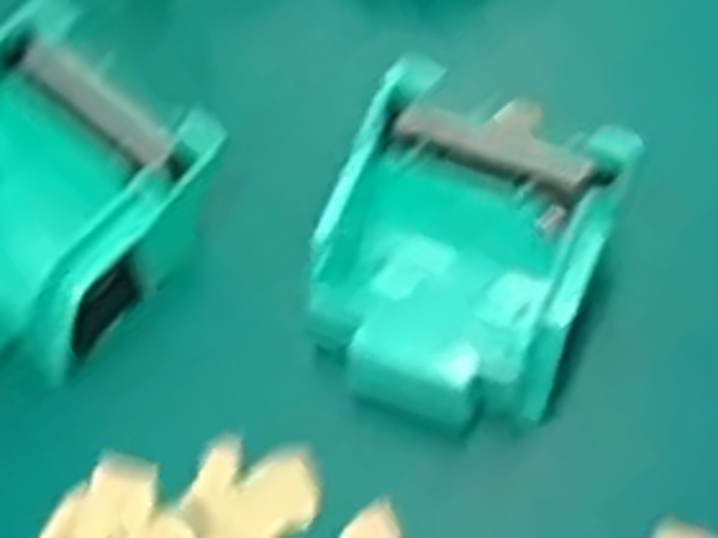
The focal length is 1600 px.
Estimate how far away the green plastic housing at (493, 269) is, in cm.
44.1
